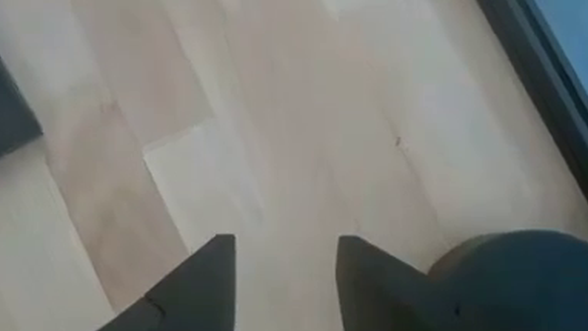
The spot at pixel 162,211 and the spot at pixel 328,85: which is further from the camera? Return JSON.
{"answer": "spot at pixel 328,85"}

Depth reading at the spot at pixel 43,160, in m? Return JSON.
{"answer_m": 0.25}

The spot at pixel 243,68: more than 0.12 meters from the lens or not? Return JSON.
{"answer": true}

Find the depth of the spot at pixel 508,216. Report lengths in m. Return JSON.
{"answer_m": 0.31}

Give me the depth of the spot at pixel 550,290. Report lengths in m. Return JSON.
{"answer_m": 0.27}

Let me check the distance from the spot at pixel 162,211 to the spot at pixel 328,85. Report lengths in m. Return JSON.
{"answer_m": 0.12}

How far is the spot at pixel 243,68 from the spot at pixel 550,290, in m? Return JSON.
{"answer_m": 0.20}

